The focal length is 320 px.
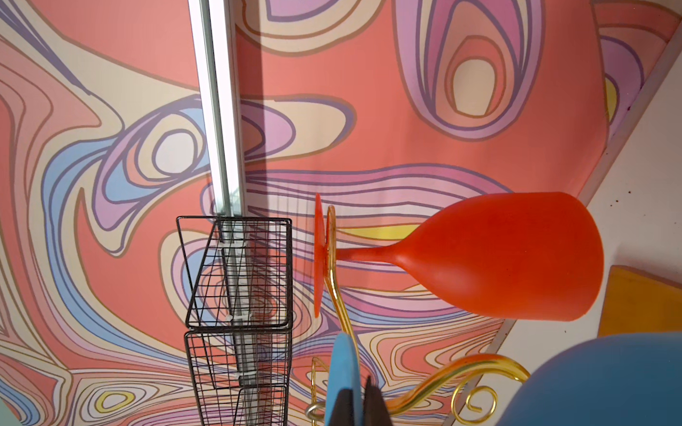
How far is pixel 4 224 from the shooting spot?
448mm

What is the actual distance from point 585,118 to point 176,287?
61.2 cm

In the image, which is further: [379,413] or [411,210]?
[411,210]

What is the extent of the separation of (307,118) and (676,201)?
383 mm

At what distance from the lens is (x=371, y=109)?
37.3 cm

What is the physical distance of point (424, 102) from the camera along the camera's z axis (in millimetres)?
369

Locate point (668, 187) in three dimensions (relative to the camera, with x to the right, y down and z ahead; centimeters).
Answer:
(32.5, -2.3, 30.8)

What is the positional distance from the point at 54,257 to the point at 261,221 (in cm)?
32.7

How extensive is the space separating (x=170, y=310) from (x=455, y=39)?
1.838 ft

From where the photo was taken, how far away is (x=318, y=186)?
43.0cm

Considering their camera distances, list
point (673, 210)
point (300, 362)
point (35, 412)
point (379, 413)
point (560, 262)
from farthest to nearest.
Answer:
point (35, 412) > point (300, 362) > point (673, 210) > point (560, 262) > point (379, 413)

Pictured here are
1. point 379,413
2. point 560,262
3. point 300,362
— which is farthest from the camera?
point 300,362

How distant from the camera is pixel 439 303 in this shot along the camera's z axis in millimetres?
563

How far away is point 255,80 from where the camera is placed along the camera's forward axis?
352 mm

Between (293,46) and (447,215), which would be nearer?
(447,215)

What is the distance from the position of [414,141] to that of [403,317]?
12.69 inches

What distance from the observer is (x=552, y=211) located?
18.9 centimetres

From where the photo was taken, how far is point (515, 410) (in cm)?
11.6

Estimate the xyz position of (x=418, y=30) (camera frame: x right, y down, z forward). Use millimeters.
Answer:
(79, -173, 329)

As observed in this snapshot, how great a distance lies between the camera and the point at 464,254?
19.1 centimetres

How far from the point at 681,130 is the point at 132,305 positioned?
0.743 metres

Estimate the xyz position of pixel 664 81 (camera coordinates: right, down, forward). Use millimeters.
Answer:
(330, -125, 319)

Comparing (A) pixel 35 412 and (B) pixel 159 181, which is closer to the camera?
(B) pixel 159 181
